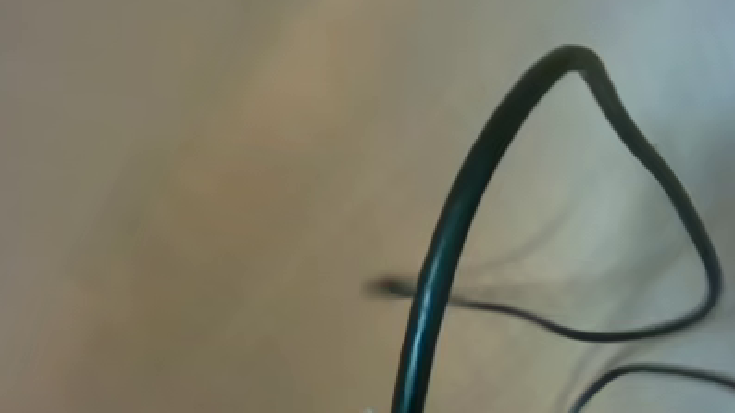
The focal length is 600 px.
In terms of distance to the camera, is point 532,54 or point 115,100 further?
point 115,100

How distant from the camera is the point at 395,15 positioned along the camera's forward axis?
14.04 inches

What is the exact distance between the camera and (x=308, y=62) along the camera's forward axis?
15.40 inches

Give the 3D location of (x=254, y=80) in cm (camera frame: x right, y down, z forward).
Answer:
(-7.5, -8.4, 41.5)

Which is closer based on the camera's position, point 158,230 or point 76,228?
point 158,230

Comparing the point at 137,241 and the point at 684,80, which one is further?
the point at 137,241

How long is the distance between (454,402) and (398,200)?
0.129 metres

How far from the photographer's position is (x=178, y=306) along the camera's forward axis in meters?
0.480

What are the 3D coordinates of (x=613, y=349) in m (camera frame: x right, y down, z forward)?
(0.133, 0.077, 0.311)

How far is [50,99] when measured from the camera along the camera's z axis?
41.5cm

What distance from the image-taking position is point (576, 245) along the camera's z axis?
1.034 ft

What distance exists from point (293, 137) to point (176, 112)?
0.108 meters

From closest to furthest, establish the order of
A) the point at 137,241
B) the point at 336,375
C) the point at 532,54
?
the point at 532,54 < the point at 336,375 < the point at 137,241

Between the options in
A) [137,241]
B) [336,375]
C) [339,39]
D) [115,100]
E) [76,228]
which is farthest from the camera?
[76,228]

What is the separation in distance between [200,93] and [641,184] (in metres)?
0.304

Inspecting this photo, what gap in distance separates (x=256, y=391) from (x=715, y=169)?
1.118 ft

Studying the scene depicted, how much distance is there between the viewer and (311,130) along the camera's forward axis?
396 mm

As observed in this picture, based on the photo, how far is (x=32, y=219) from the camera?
51.1 centimetres

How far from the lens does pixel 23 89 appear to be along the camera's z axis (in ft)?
1.296

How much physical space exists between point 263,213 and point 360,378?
0.131 meters

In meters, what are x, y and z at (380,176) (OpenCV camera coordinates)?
(0.009, -0.018, 0.374)

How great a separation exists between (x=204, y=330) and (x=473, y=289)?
0.744 feet

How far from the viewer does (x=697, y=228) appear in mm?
284
